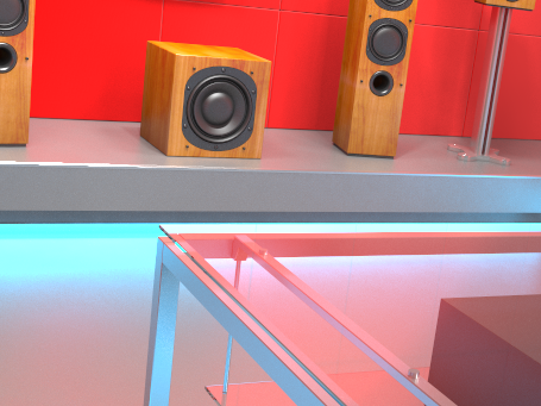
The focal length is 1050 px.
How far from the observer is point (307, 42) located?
452 cm

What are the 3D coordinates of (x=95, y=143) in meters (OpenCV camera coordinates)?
(-0.62, -0.21, 3.84)

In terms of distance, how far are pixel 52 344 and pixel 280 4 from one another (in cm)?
221

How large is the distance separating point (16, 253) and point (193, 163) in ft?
2.29

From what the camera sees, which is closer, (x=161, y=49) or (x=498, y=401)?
(x=498, y=401)

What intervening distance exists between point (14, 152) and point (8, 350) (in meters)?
1.11

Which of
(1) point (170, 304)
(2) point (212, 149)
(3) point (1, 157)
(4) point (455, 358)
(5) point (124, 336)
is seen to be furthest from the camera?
(2) point (212, 149)

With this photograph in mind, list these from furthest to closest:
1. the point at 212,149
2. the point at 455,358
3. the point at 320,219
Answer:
1. the point at 320,219
2. the point at 212,149
3. the point at 455,358

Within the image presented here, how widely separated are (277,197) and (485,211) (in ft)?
2.98

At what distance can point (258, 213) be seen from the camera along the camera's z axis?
3.99 meters

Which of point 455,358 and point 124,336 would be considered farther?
point 124,336

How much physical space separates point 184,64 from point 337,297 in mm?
2712

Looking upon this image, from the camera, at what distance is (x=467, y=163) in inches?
169

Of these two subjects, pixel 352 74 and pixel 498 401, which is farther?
pixel 352 74

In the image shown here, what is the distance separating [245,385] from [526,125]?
3.98 meters

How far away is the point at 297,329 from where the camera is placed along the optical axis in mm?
974

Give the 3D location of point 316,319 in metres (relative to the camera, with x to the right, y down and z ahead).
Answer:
(0.04, 0.11, 1.00)

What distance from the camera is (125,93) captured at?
14.1 feet

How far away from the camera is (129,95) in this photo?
429cm

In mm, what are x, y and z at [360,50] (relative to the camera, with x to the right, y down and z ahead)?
(348, -585, 4060)

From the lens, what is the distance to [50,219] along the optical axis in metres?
3.69

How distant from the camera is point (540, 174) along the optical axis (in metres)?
4.26

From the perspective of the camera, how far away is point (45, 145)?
12.2 feet
